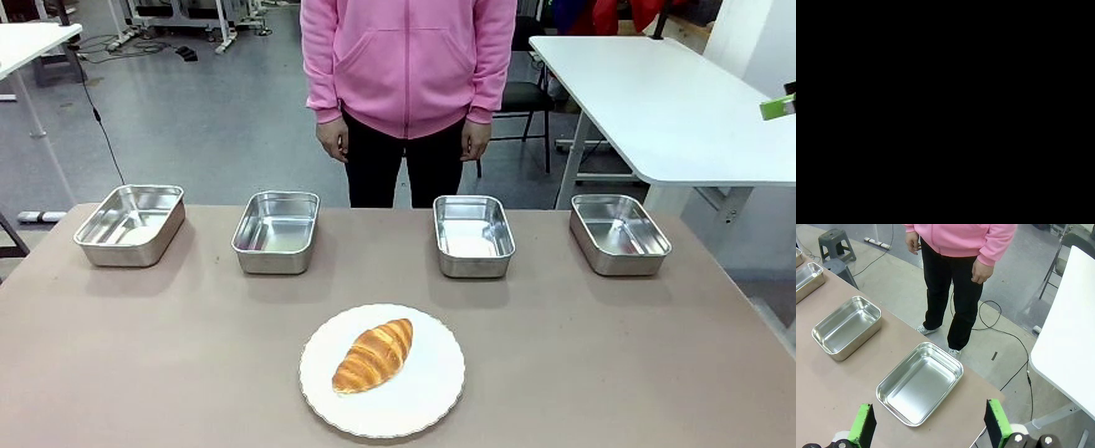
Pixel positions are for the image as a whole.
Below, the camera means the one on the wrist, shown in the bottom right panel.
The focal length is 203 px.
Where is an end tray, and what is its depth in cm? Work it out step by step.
Pixel: (920, 383)
Opposite edges: (892, 413), (947, 352)
Size in the image = sqrt((947 - 892)**2 + (413 - 352)**2) = 82 px
Actual size ~ 18.8 cm
Distance from the camera = focal length * actual size / size in the image = 203 * 18.8 / 82 = 46.5 cm
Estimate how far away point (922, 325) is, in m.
1.673
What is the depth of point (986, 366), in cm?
149.3
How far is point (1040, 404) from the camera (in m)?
1.315
